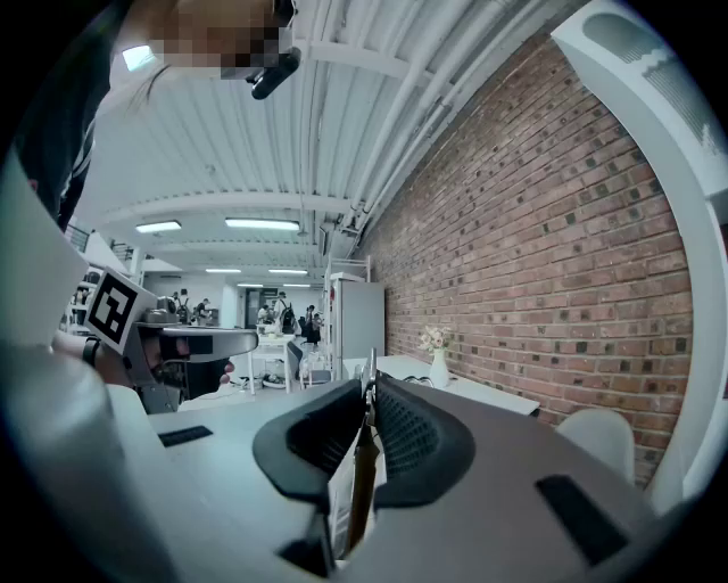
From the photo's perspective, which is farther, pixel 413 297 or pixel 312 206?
pixel 312 206

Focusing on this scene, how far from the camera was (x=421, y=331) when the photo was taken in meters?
1.389

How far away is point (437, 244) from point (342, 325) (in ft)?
4.044

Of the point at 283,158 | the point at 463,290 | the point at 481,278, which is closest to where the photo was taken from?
the point at 481,278

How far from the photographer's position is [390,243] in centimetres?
207.1

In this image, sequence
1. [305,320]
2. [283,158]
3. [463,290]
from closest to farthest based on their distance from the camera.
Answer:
[463,290] < [283,158] < [305,320]

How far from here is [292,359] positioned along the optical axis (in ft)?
5.593

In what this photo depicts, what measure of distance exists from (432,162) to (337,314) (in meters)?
1.740

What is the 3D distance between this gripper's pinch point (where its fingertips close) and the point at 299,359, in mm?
1947

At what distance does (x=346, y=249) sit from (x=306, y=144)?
2.454m

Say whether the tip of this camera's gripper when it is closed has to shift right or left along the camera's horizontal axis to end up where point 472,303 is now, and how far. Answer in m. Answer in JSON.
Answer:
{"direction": "right", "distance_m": 0.614}

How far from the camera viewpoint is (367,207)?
2183 mm

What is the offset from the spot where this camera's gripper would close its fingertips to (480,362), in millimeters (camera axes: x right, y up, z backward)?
(630, -336, -706)

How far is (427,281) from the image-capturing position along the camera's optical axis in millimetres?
1351

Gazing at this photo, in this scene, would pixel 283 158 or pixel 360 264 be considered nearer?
pixel 283 158

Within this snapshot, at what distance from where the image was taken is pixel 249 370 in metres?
2.013

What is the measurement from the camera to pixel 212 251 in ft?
12.405

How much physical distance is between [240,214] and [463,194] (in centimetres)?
365.6

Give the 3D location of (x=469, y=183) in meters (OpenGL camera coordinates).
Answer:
(0.642, 0.683, -0.892)

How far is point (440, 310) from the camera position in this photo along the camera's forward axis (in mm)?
1177

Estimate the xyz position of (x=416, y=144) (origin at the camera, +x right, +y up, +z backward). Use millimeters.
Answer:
(425, 1274, -1186)

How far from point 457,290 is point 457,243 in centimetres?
31.2

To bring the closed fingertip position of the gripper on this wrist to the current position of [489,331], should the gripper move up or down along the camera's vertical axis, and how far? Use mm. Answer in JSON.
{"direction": "down", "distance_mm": 156}

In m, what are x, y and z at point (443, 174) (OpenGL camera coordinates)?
(0.585, 0.909, -1.123)

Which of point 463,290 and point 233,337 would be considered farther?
point 463,290

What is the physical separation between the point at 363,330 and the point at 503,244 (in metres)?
1.546

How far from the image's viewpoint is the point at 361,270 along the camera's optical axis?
105.67 inches
